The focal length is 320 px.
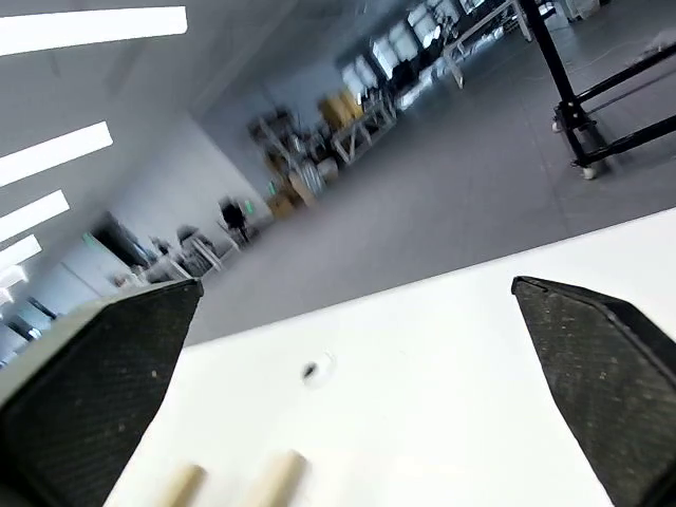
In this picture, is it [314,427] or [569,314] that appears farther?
[314,427]

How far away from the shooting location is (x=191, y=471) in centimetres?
41.3

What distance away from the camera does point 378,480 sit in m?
0.283

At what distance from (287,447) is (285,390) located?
10.5cm

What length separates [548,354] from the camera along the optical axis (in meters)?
0.081

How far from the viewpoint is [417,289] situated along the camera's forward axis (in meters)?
0.470

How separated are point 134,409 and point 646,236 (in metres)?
0.411

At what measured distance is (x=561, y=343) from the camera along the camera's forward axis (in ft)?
0.247

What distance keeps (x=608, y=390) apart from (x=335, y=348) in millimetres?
437

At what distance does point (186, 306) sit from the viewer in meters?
0.086

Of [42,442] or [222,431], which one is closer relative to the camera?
[42,442]

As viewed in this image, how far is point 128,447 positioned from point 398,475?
0.267 metres

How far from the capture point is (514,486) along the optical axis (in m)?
0.220

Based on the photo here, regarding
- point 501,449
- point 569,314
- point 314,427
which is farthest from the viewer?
point 314,427

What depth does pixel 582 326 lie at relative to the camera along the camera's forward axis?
68mm

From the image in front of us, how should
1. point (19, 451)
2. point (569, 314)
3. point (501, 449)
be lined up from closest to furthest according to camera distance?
point (19, 451)
point (569, 314)
point (501, 449)

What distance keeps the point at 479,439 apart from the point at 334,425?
0.538ft

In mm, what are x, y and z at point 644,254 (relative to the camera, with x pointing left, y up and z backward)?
(-271, 14, -293)

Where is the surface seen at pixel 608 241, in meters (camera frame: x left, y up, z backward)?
(-0.265, 0.029, -0.327)

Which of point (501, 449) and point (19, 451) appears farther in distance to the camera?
point (501, 449)

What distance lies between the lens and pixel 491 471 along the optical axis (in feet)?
0.774

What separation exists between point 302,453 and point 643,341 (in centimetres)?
37.1

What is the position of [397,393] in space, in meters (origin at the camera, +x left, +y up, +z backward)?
(-0.053, -0.134, -0.346)
